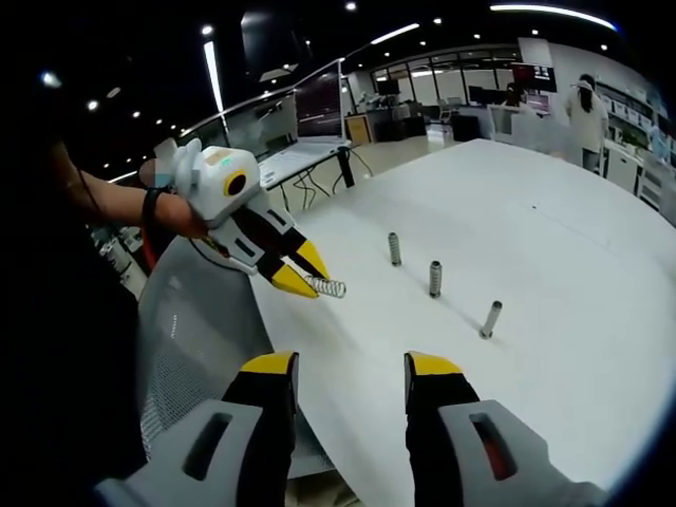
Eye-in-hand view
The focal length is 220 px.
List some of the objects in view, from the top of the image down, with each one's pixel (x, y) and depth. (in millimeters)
wall-mounted black monitor: [391, 87], 3894 mm
gray mesh chair: [445, 110], 4056 mm
wooden cabinet: [357, 125], 4484 mm
white desk: [303, 154], 591 mm
metal bolt: [486, 332], 214 mm

